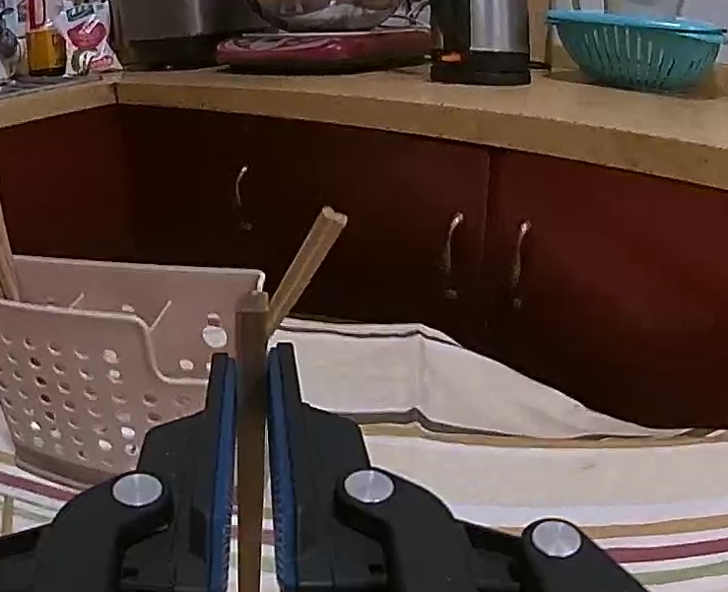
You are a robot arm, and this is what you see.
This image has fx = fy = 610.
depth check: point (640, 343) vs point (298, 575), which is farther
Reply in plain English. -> That's point (640, 343).
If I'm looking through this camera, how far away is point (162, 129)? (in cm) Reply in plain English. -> Maybe 95.3 cm.
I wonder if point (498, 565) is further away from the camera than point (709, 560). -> No.
